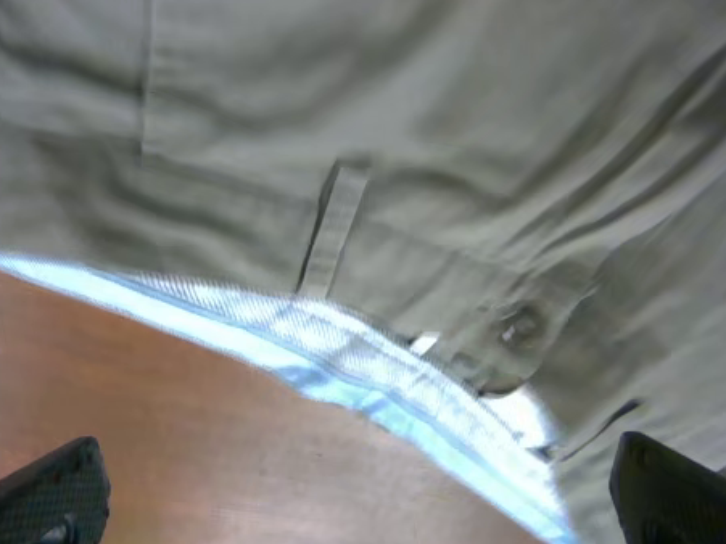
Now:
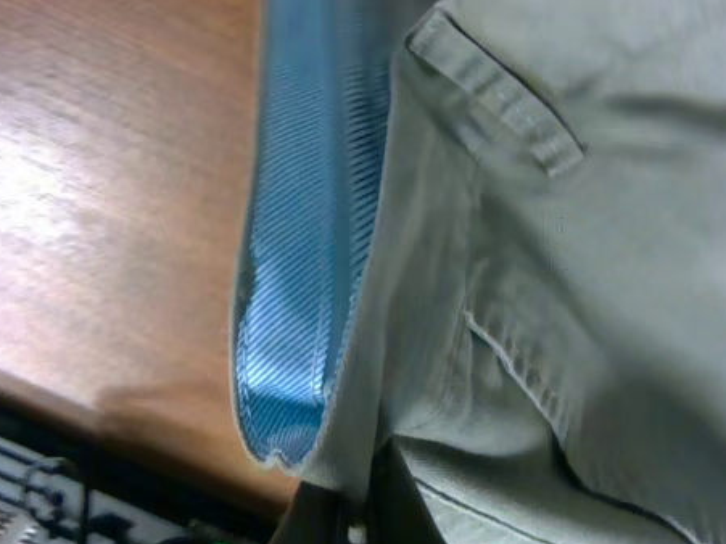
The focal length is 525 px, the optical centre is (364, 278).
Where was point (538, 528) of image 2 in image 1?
out of view
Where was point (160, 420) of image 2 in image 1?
out of view
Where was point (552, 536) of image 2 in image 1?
out of view
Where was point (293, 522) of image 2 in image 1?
on the gripper
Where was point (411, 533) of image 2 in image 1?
on the gripper
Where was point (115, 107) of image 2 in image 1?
out of view
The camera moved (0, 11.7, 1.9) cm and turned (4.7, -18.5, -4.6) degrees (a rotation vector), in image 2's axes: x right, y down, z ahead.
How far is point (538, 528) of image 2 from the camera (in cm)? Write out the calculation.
Match in image 1: out of view, so can't triangulate
Depth by eye ≈ 25.3 cm
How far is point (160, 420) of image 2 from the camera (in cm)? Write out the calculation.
Match in image 1: out of view, so can't triangulate
Depth by eye ≈ 28.5 cm
